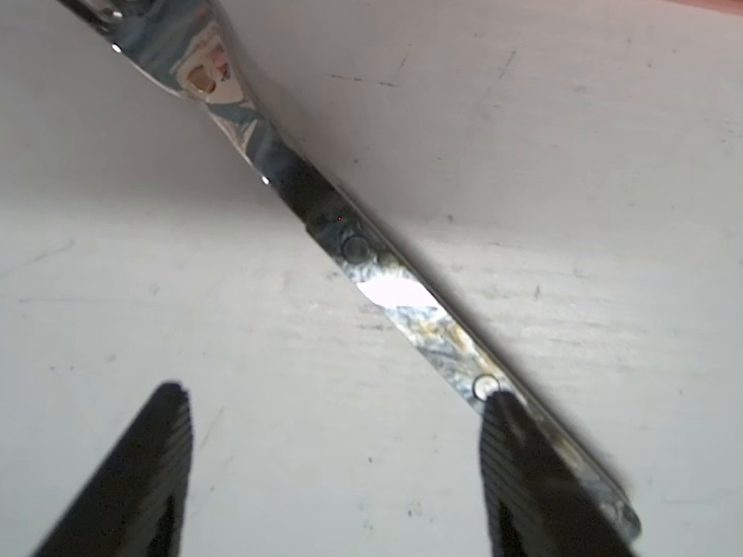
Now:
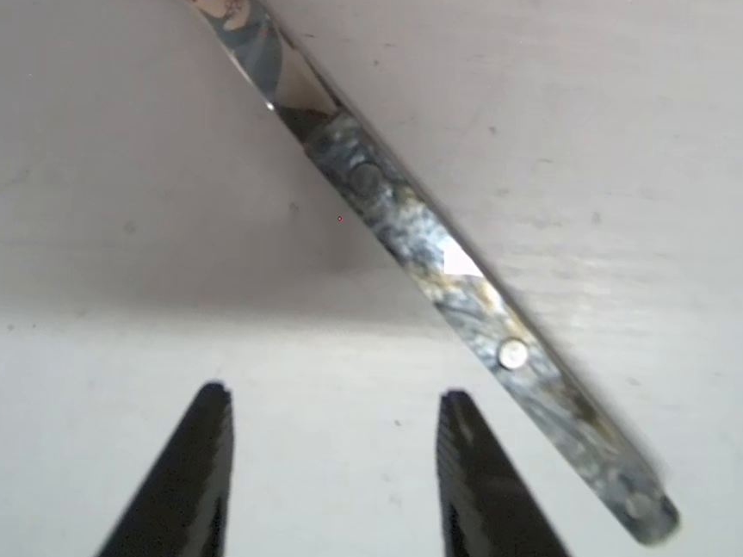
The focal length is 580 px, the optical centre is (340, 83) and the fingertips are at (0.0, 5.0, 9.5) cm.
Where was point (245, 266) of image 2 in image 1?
[246, 324]
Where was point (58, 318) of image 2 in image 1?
[93, 362]
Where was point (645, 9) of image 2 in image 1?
[575, 123]
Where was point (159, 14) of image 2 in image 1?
[181, 122]
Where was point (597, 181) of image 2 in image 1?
[538, 261]
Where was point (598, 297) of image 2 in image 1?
[540, 358]
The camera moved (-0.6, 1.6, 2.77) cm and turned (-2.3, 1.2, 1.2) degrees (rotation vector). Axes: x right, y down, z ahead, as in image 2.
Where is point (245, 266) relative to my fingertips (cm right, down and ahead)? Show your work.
In image 1: (246, 324)
Lens distortion: small, but non-square pixels can throw off triangulation
Depth ≈ 12.1 cm
Right of the camera ≈ -2.0 cm
Down from the camera ≈ 3.6 cm
From the fingertips = (right, down, depth) - fingertips = (-2.0, 3.6, 12.1) - (0.0, 5.0, 9.5) = (-2.0, -1.4, 2.6) cm
Would the fingertips close on that exact spot? no
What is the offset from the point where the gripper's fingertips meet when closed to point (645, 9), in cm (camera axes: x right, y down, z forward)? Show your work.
In image 1: (575, 123)
Lens distortion: small, but non-square pixels can throw off triangulation
Depth ≈ 11.3 cm
Right of the camera = (x - centre x) * depth / focal length = (645 - 340) * 11.3 / 580 = 5.9 cm
Down from the camera = (y - centre y) * depth / focal length = (9 - 83) * 11.3 / 580 = -1.4 cm
From the fingertips = (right, down, depth) - fingertips = (5.9, -1.4, 11.3) - (0.0, 5.0, 9.5) = (5.9, -6.4, 1.8) cm
Would the fingertips close on that exact spot? no
